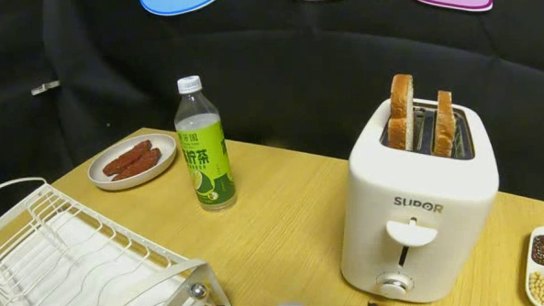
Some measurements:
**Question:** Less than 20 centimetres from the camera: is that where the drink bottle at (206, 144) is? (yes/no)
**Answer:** no

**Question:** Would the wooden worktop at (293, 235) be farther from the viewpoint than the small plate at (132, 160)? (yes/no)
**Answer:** no

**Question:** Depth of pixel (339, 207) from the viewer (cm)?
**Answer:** about 40.9 centimetres

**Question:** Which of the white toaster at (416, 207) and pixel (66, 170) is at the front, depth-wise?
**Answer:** the white toaster at (416, 207)

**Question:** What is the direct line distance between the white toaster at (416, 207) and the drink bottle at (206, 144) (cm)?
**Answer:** about 26.8 centimetres

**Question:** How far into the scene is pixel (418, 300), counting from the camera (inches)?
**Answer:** about 9.3 inches

